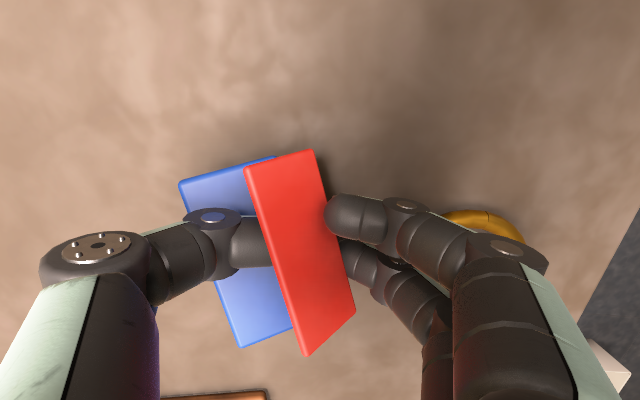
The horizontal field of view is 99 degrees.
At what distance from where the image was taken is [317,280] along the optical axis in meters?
0.132

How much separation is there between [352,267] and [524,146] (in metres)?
0.125

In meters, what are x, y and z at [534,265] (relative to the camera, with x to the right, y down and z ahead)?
(0.063, 0.019, 0.081)

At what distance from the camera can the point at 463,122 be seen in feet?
0.516

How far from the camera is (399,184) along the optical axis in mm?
169

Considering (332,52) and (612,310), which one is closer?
(332,52)

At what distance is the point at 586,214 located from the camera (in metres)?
0.180

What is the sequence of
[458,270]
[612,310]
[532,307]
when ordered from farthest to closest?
[612,310]
[458,270]
[532,307]

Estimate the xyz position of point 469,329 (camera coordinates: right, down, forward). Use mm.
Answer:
(33, 29, 62)

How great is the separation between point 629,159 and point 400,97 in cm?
14.8

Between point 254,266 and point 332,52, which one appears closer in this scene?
point 254,266

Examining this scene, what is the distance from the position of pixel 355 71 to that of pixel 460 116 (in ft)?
0.213

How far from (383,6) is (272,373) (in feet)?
0.847

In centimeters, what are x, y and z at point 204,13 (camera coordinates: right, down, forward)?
(-5.7, -9.2, 13.5)

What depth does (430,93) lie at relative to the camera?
5.96 inches

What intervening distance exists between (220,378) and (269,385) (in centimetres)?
3.9

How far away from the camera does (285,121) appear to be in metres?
0.154

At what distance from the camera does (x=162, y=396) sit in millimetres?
225

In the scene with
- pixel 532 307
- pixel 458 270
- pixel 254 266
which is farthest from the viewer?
pixel 254 266

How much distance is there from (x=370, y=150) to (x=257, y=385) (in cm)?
20.7

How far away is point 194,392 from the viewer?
225 mm

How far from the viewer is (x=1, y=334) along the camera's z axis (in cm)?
19.9

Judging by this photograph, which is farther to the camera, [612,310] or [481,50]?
[612,310]
